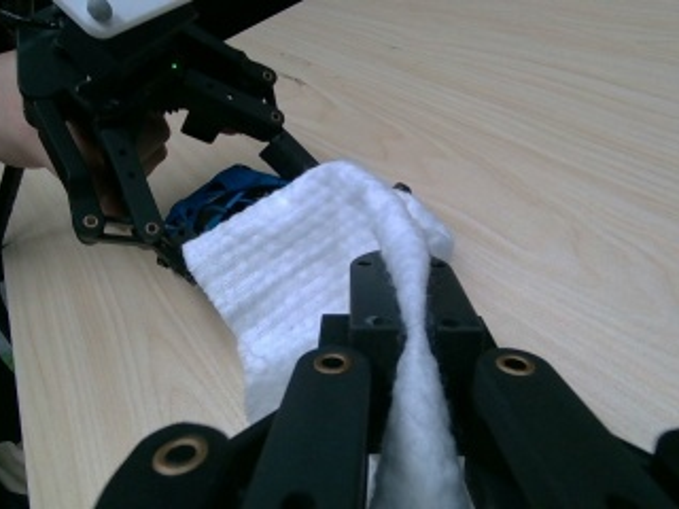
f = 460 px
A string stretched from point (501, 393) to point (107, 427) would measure 194 mm.
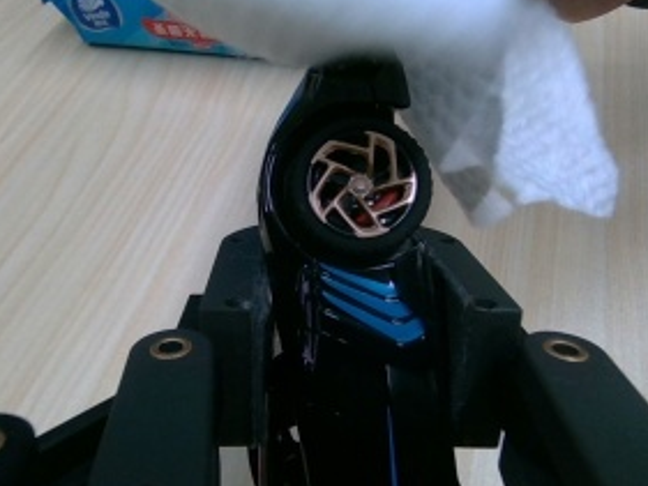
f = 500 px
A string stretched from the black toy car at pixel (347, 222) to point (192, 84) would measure 237 mm.
